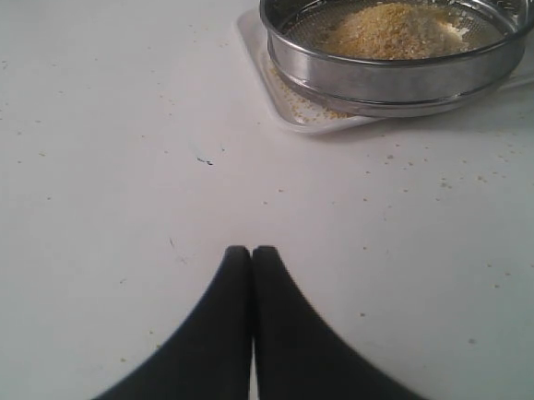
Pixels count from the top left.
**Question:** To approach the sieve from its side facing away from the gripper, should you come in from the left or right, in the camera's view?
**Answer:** right

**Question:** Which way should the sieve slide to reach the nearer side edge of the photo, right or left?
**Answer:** right

